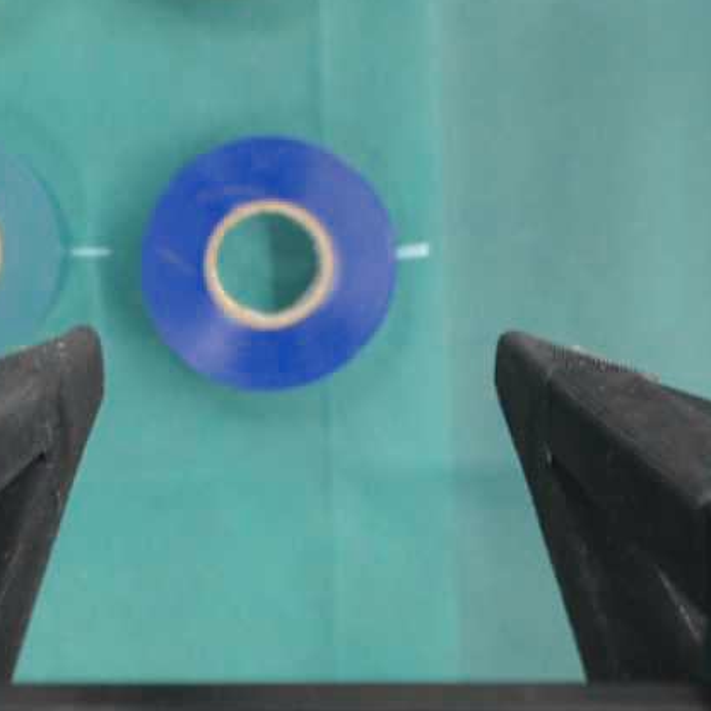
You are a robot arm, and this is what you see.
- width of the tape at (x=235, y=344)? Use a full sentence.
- The real-world width of the tape at (x=235, y=344) is close to 0.075 m.
